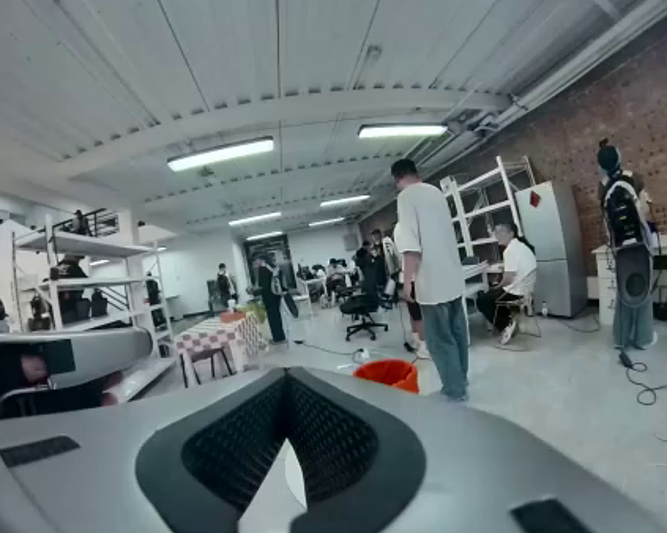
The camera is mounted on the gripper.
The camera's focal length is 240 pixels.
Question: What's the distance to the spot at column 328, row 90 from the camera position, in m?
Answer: 2.045 metres.

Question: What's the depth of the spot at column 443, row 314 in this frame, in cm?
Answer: 152.5 centimetres.

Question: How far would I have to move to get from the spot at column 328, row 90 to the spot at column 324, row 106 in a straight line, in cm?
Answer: 18.3 centimetres.

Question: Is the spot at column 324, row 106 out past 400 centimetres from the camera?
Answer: Nope.

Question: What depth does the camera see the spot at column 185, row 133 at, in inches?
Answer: 70.7 inches.

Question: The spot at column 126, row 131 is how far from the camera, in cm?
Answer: 158.8 centimetres.

